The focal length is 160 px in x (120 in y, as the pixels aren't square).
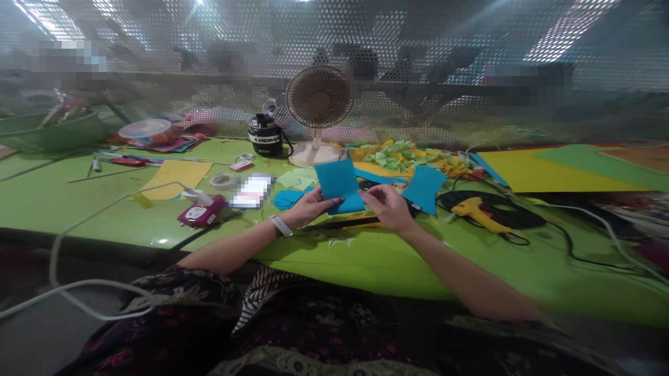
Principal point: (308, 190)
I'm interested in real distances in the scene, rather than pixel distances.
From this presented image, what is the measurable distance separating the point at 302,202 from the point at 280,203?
0.436 feet

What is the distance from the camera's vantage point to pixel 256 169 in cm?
55.5

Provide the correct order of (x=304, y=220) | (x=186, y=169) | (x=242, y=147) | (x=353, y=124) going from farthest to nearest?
(x=353, y=124)
(x=242, y=147)
(x=186, y=169)
(x=304, y=220)

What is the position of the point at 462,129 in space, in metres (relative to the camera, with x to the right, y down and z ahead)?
(0.775, -0.405, 0.818)

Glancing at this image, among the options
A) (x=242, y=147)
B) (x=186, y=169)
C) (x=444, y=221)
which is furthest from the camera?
(x=242, y=147)

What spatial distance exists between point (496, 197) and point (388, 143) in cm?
38.7

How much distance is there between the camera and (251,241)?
0.282 meters

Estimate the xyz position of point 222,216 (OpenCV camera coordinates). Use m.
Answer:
(-0.207, 0.084, 0.388)

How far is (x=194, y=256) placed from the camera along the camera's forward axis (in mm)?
258

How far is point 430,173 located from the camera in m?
0.492

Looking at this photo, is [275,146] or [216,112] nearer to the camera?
[275,146]

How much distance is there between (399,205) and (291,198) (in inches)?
10.37

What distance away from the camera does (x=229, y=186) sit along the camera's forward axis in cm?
47.3

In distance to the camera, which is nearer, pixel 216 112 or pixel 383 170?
pixel 383 170

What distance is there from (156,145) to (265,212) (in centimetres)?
60.3

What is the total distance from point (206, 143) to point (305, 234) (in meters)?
0.661

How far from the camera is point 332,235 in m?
0.356

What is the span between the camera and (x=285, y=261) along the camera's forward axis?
309 mm

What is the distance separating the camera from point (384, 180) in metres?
0.509

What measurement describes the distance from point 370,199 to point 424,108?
56.42 inches

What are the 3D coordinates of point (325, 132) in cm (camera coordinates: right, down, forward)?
(7.2, -34.0, 72.3)

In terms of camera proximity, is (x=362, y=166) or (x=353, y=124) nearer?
(x=362, y=166)

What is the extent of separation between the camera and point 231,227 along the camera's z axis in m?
0.370
